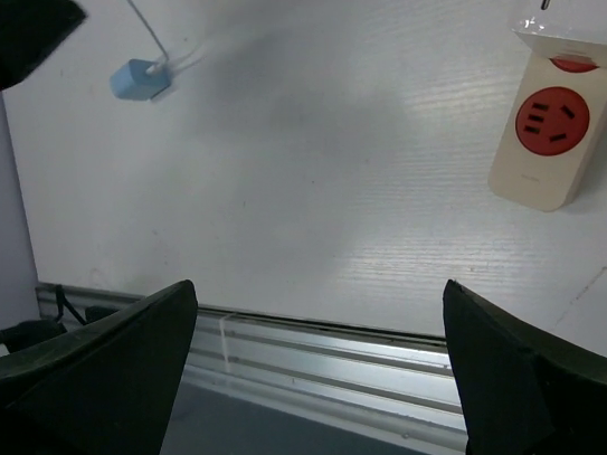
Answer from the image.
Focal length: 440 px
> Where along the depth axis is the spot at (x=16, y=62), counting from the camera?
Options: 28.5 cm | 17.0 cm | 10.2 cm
28.5 cm
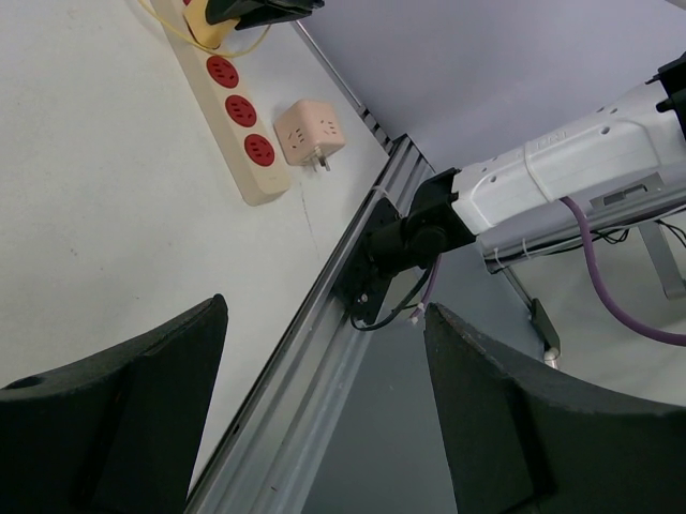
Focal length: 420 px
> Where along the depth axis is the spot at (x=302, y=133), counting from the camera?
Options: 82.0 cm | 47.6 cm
47.6 cm
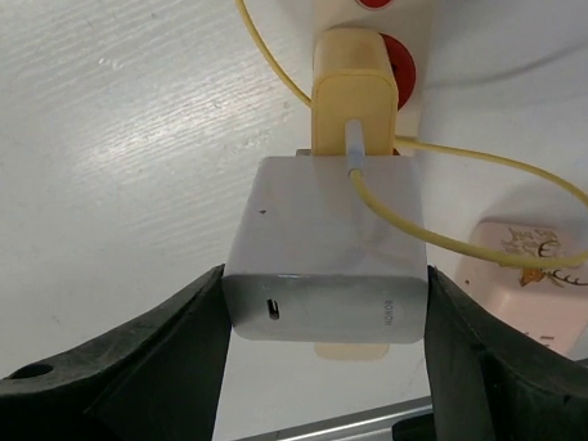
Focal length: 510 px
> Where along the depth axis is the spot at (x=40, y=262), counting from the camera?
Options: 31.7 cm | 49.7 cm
31.7 cm
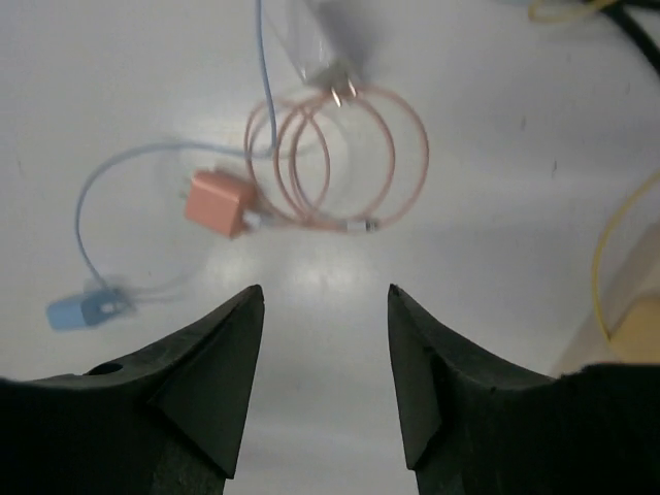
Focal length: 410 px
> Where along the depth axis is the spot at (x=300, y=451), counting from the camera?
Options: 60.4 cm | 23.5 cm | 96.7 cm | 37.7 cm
37.7 cm
